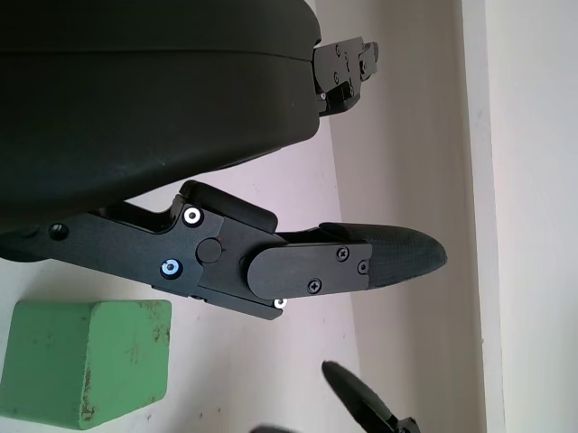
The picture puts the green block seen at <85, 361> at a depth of 13cm.
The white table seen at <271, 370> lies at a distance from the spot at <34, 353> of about 24cm.
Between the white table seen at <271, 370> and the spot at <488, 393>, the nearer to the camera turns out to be the white table seen at <271, 370>.
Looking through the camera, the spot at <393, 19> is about 47cm away.
